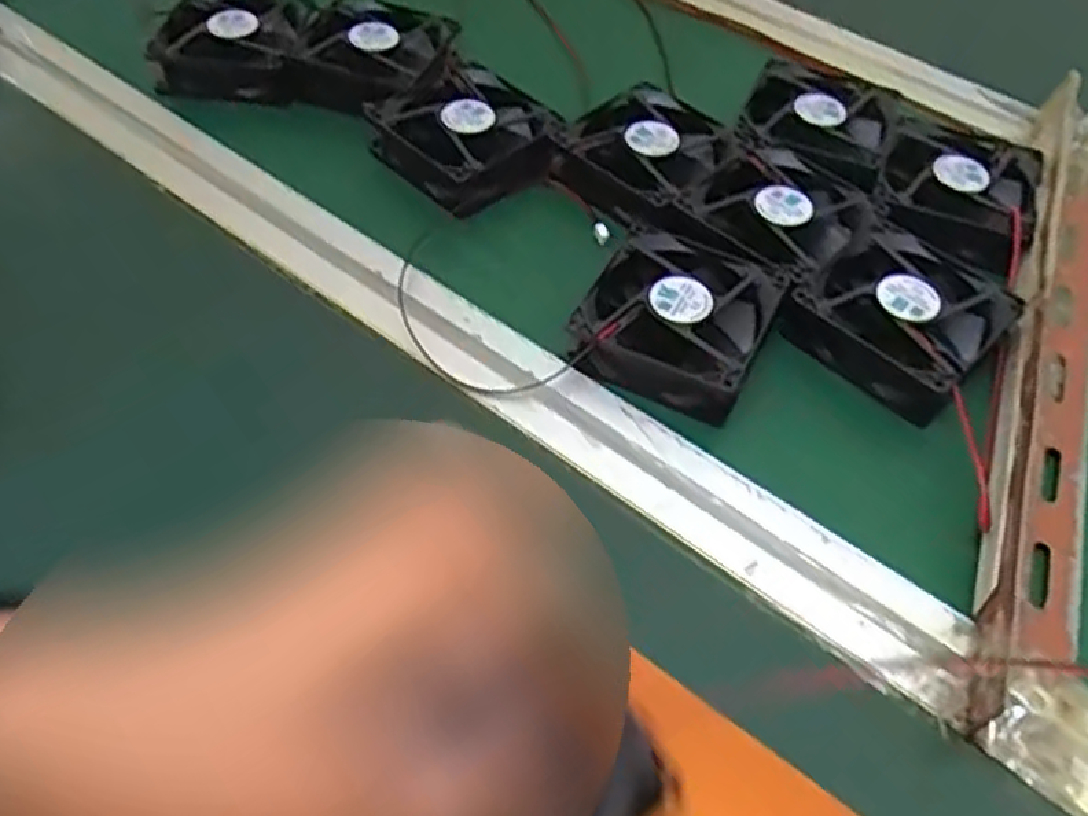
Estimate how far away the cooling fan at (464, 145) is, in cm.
50.8
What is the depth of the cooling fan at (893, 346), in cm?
43.3
